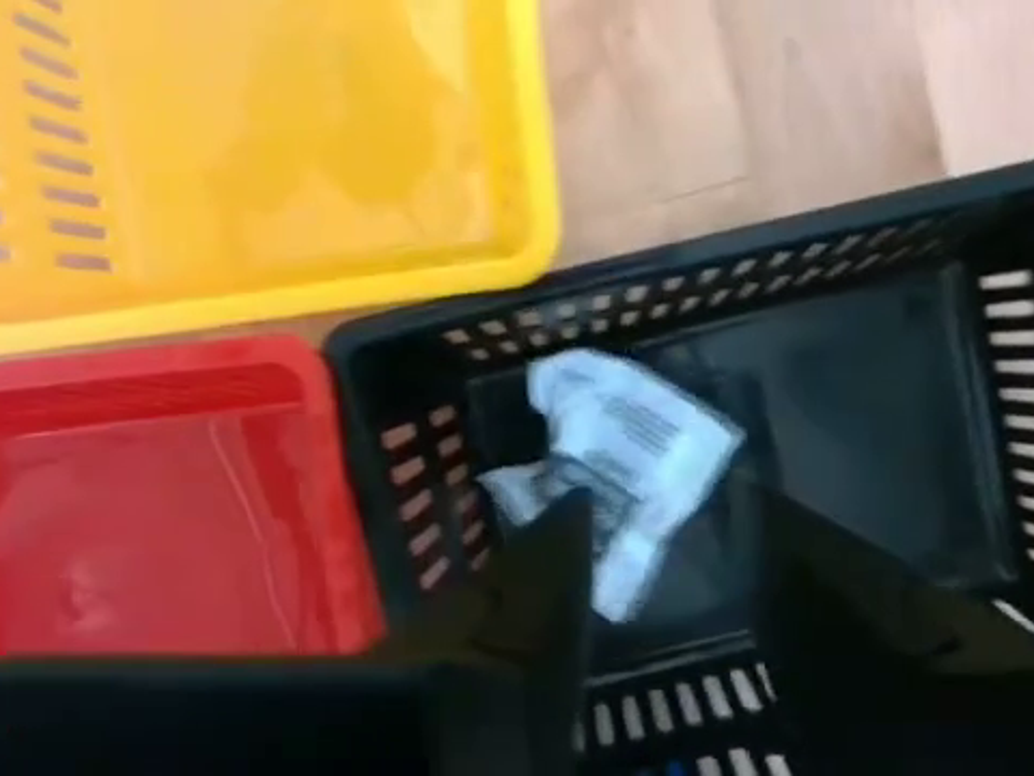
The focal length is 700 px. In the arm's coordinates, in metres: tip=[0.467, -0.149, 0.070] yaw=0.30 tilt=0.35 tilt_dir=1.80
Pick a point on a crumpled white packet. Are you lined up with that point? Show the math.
Crumpled white packet: at (615, 455)
Going straight down, the gripper lands at: (636, 473)
Offset right in the image ≈ -0.005 m
Offset up in the image ≈ 0.004 m
Image right, in the arm's axes = (cos(yaw), sin(yaw)) = (cos(0.30), sin(0.30)) = (0.955, 0.296)
Image up, in the arm's axes = (-sin(yaw), cos(yaw)) = (-0.296, 0.955)
Move = offset right × image right + offset up × image up = -0.005 × (0.955, 0.296) + 0.004 × (-0.296, 0.955) = (-0.006, 0.002) m
New position = tip + move = (0.467, -0.149) + (-0.006, 0.002) = (0.461, -0.147) m
Distance to move = √((-0.006)² + 0.002²) = 0.006 m
Lined up (within 0.02 m)? 0.006 < 0.02, so yes
